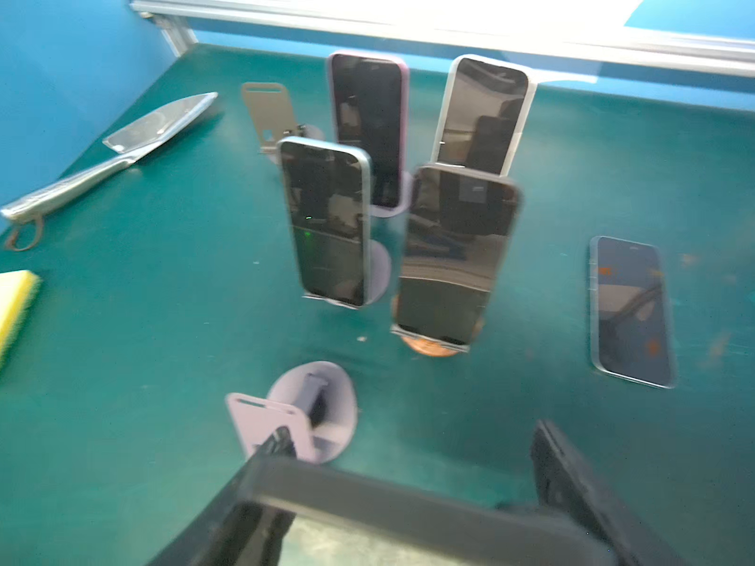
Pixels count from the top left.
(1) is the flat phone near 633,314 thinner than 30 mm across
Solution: No.
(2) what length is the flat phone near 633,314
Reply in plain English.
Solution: I make the flat phone near 633,314 about 149 mm.
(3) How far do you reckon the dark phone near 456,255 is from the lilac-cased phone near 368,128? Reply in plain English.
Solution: Roughly 160 mm.
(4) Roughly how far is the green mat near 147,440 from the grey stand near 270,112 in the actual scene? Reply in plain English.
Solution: 349 mm or so.
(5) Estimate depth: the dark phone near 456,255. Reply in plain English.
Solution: Depth: 229 mm.
